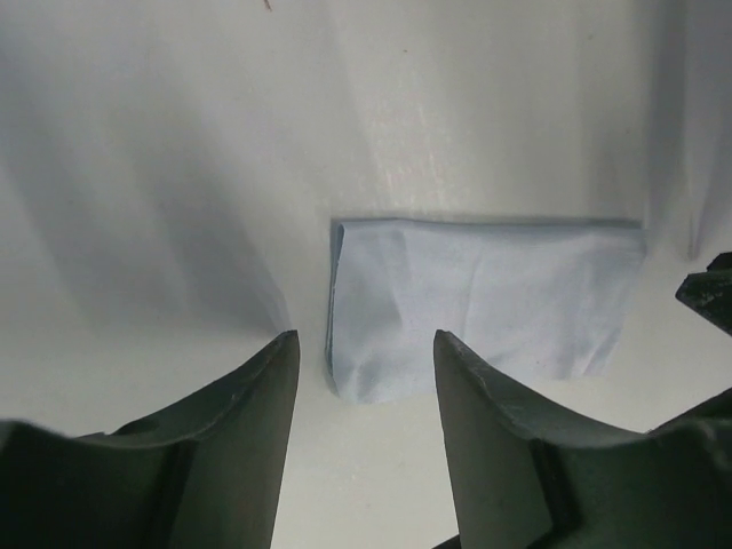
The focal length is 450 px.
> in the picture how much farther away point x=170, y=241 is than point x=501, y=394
About 46 mm.
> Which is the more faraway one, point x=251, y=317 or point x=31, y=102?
Point x=251, y=317 is more distant.
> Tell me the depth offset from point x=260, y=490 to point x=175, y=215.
It's 38 mm deeper.
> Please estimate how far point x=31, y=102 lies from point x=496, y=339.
Best guess: 174 mm.
